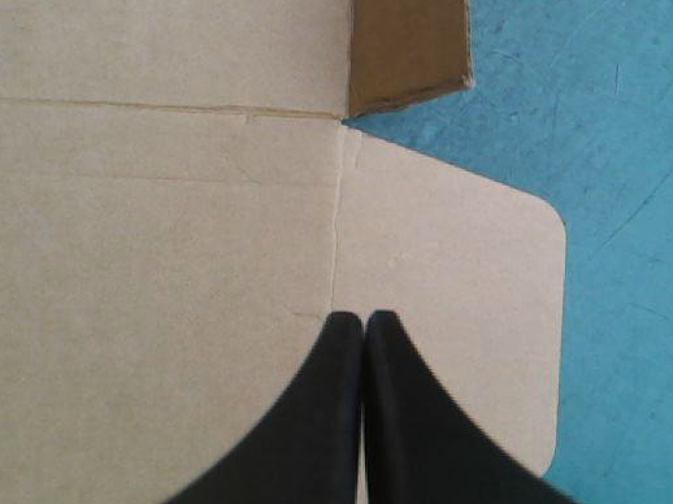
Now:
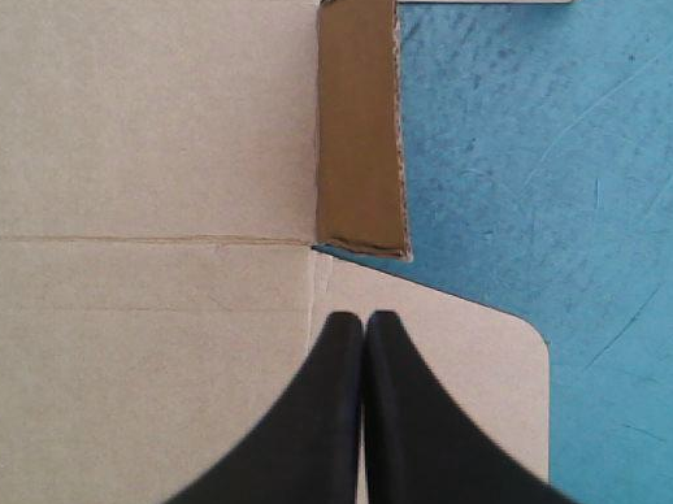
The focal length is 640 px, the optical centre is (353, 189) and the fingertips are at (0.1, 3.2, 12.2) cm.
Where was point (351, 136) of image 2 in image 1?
out of view
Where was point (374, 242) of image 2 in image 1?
[426, 84]
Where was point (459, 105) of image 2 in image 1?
out of view
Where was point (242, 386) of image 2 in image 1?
[268, 258]
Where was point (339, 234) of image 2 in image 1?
[378, 96]
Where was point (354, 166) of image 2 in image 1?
[402, 22]
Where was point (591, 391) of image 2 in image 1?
[603, 270]
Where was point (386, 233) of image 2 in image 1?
[443, 68]
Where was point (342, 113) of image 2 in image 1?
out of view
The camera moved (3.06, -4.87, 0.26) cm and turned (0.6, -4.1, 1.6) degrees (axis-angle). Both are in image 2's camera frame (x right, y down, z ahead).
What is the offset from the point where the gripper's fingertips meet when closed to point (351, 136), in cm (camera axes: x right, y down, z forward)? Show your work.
Match in image 1: out of view, so can't triangulate
Depth ≈ 22.1 cm
Right of the camera = (x - centre x) * depth / focal length = (351 - 353) * 22.1 / 640 = -0.1 cm
Down from the camera = (y - centre y) * depth / focal length = (136 - 189) * 22.1 / 640 = -1.8 cm
Offset = (right, down, depth) - fingertips = (-0.1, -1.8, 22.1) - (0.1, 3.2, 12.2) = (-0.2, -5.0, 9.9) cm
Between the fingers? no
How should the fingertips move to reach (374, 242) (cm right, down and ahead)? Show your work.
Match in image 1: (426, 84)
Lens distortion: small
With the camera's turn undone = (426, 84) rotated by (-0.6, 4.1, -1.6) degrees = (470, 87)
Parallax in y = 87 - 242 = -155 px
Pixels from centre = 87 - 189 = -102 px
Depth = (focal length * move down - pixels from centre * move ahead) / parallax = (640 * (-4.87) - (-102) * 0.26) / (-155) = (-3116.8 - (-26.52)) / (-155) = -3090.28 / (-155) = 19.9 cm
Right of the camera = (x - centre x) * depth / focal length = (374 - 353) * 19.9 / 640 = 0.7 cm
Down from the camera = (y - centre y) * depth / focal length = (242 - 189) * 19.9 / 640 = 1.6 cm
Offset = (right, down, depth) - fingertips = (0.7, 1.6, 19.9) - (0.1, 3.2, 12.2) = (0.6, -1.6, 7.7) cm
Between the fingers? no
